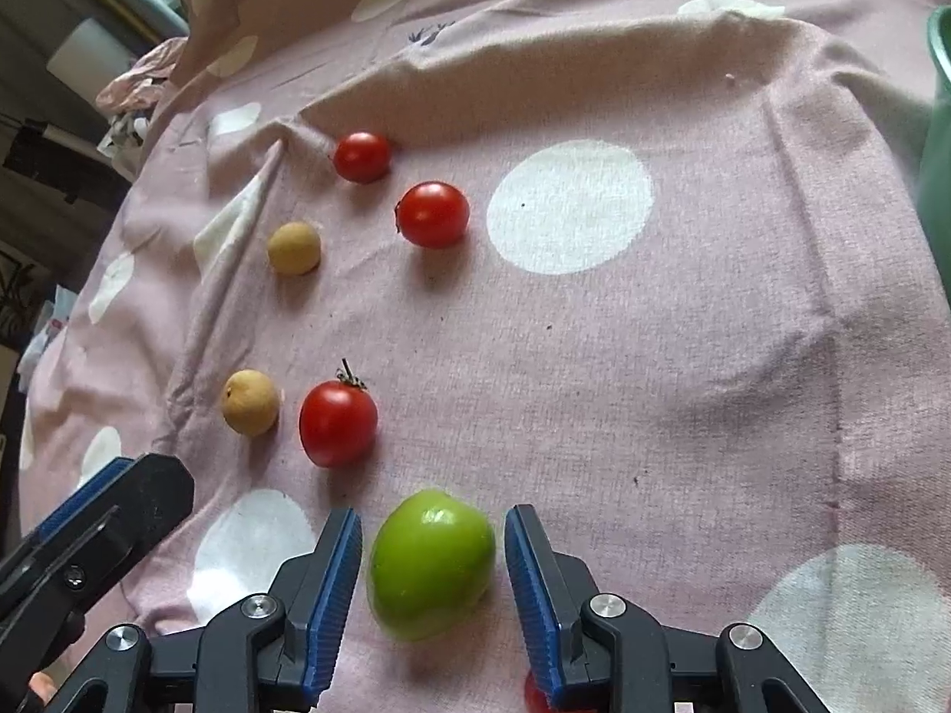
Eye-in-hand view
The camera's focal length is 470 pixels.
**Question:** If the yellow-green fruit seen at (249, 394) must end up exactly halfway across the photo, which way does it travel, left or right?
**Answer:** right

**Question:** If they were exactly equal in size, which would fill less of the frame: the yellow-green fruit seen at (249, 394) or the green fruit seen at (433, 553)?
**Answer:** the yellow-green fruit

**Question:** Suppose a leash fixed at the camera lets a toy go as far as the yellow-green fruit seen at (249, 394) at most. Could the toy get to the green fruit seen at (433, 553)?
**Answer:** yes

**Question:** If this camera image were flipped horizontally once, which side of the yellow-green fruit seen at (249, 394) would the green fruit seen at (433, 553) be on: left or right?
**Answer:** left

